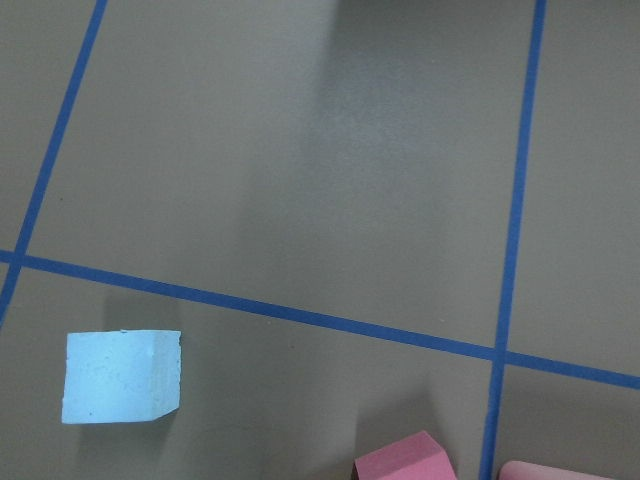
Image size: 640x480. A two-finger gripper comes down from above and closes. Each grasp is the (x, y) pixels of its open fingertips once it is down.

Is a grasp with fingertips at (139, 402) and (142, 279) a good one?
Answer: No

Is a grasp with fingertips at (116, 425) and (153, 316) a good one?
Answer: Yes

